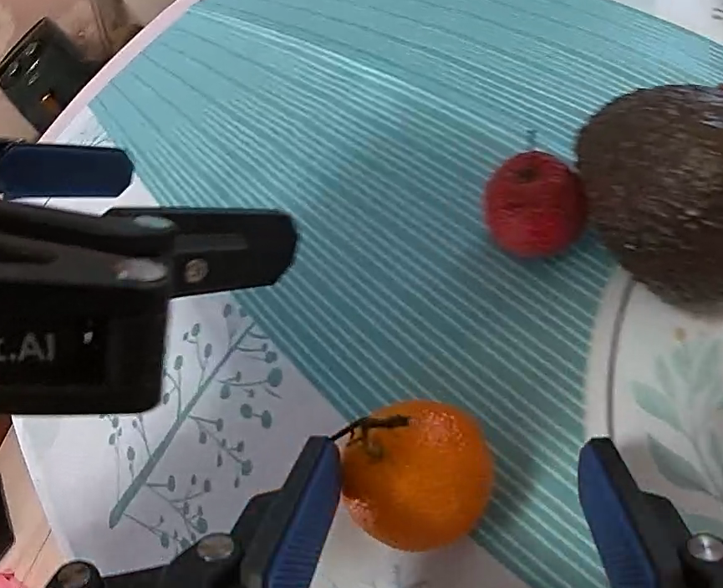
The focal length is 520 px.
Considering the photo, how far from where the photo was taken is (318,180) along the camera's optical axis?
0.21m

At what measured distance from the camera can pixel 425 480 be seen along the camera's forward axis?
11.5 centimetres

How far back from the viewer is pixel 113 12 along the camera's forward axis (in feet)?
4.17

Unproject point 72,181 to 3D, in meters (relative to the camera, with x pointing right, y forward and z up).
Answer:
(-0.106, 0.160, 0.040)

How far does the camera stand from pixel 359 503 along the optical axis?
0.397 ft

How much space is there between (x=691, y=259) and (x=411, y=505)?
0.09 m

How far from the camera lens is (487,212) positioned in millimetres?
154

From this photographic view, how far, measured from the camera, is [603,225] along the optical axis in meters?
0.12

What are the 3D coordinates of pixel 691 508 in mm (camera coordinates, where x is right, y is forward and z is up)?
(88, 109, -60)

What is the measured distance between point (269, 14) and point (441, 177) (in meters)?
0.21

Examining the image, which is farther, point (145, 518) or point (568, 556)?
point (145, 518)

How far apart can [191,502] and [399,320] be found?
0.331ft

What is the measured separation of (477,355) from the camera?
15.4cm

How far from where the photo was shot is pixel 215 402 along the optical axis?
0.600ft

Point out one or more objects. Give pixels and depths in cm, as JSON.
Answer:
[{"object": "red lychee", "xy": [532, 206], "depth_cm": 14.1}, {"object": "dark avocado", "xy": [692, 194], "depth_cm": 10.0}, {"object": "tangerine", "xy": [420, 475], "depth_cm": 11.6}]

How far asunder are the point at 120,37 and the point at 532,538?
1666 millimetres

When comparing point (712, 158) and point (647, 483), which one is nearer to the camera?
point (712, 158)

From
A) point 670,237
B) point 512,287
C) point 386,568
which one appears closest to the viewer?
point 670,237
